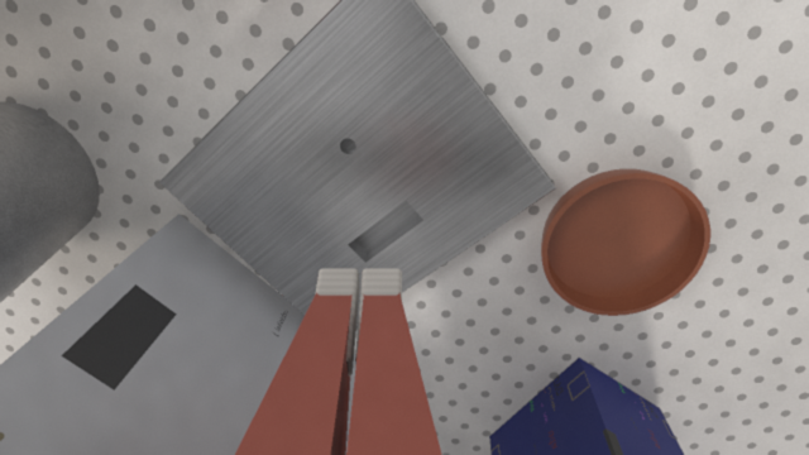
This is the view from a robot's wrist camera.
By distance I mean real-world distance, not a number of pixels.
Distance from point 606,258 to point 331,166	98 millimetres
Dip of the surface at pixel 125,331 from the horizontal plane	90°
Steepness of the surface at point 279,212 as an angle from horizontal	0°
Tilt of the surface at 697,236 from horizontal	80°
